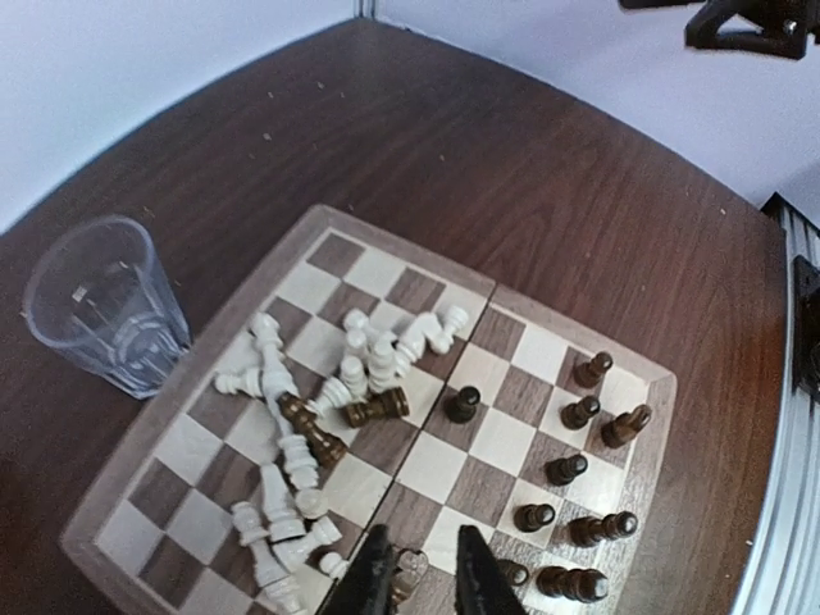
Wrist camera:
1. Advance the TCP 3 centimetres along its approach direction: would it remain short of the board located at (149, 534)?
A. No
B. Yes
B
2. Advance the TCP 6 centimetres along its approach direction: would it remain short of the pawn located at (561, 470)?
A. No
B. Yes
B
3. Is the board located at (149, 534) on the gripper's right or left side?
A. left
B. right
A
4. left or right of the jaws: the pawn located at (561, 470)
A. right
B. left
A
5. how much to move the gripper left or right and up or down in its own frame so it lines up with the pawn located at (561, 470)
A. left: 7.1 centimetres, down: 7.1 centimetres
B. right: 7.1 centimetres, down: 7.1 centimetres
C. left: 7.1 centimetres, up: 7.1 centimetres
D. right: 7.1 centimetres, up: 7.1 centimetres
B
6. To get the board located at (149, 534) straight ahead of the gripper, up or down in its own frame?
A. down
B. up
A
